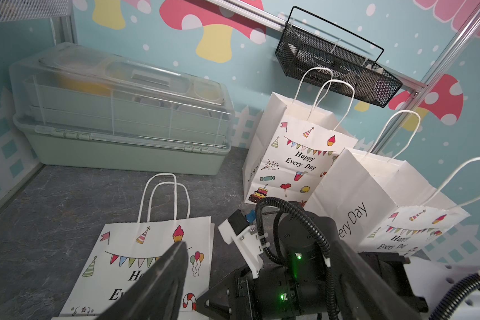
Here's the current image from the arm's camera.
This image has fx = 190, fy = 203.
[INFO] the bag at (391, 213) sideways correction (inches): 8.3 to the right
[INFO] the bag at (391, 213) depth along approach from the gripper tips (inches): 6.0
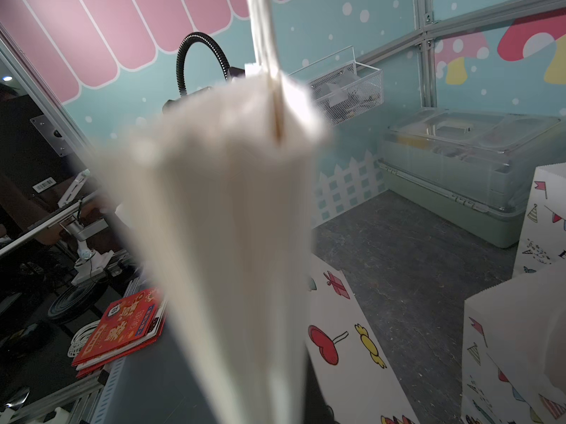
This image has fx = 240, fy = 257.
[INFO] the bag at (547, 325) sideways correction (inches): 8.6 to the right
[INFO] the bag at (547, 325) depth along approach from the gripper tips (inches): 2.9
